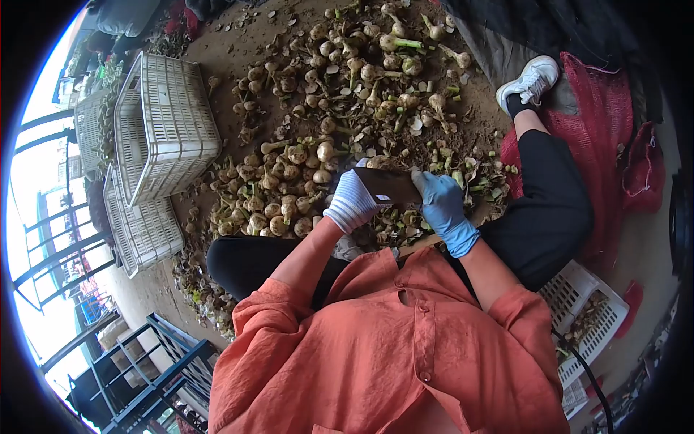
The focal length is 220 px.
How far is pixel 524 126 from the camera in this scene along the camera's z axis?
0.341 m

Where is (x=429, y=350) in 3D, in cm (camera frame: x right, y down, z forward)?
(8.4, 13.0, 19.2)

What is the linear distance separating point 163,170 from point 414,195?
0.831 metres

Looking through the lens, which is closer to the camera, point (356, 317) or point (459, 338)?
point (459, 338)

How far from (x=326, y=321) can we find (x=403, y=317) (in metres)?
0.096

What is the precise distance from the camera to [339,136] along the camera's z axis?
0.641 m

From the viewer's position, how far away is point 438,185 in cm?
30.4

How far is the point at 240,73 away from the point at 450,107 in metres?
0.791

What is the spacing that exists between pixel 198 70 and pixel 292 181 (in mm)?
802

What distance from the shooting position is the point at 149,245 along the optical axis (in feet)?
2.614

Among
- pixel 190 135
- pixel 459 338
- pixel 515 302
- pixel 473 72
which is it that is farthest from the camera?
pixel 190 135

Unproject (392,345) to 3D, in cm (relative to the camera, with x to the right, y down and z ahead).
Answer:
(4.9, 12.9, 21.1)

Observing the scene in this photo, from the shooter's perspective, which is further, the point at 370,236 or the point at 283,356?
the point at 370,236

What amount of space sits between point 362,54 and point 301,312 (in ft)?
2.274

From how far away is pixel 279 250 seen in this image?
0.464 metres

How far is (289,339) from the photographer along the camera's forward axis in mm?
223

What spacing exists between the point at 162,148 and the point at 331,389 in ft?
2.580

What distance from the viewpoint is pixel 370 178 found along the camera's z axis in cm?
27.4

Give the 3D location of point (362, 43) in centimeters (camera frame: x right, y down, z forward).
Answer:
(4.4, -54.8, 50.6)

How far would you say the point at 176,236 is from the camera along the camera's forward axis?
3.239 feet

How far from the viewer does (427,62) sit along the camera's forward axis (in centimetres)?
50.4

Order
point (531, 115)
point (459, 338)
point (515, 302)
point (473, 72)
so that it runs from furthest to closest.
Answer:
point (473, 72)
point (531, 115)
point (515, 302)
point (459, 338)

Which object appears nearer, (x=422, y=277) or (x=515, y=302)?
(x=515, y=302)
